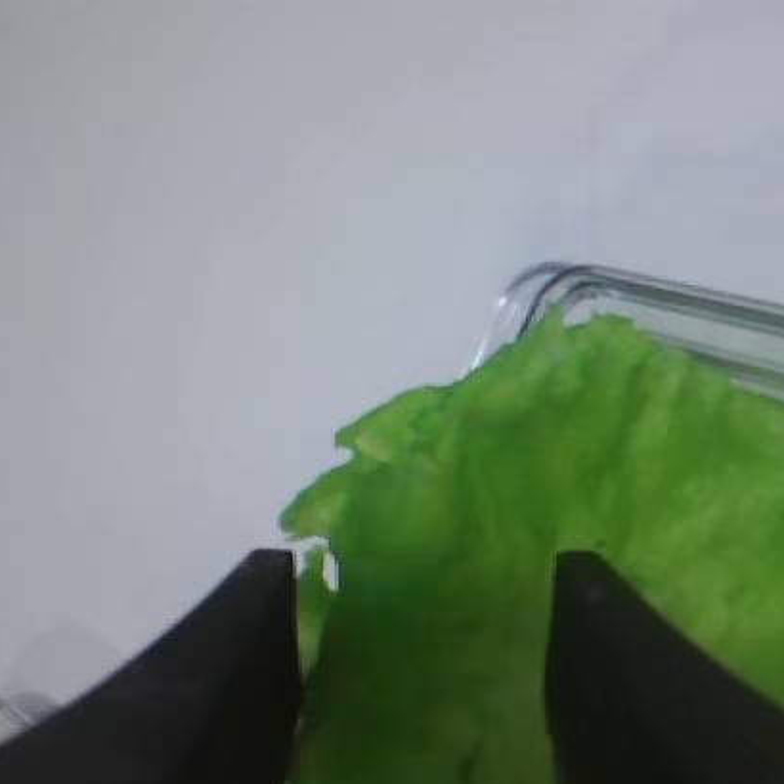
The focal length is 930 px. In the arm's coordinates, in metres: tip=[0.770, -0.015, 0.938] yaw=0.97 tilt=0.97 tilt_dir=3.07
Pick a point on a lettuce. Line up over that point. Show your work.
Lettuce: at (653, 576)
Where the gripper would land: (436, 690)
Offset right in the image ~ 0.015 m
Offset up in the image ~ 0.021 m
Image right, in the arm's axes = (cos(yaw), sin(yaw)) = (cos(0.97), sin(0.97)) = (0.565, 0.825)
Image up, in the arm's axes = (-sin(yaw), cos(yaw)) = (-0.825, 0.565)
Move = offset right * image right + offset up * image up = 0.015 * (0.565, 0.825) + 0.021 * (-0.825, 0.565) = (-0.009, 0.024) m
New position = tip + move = (0.770, -0.015) + (-0.009, 0.024) = (0.761, 0.009) m
Length of the move = sqrt((-0.009)**2 + 0.024**2) = 0.026 m
Lined up before moving (within 0.02 m)? 0.026 >= 0.02, so no
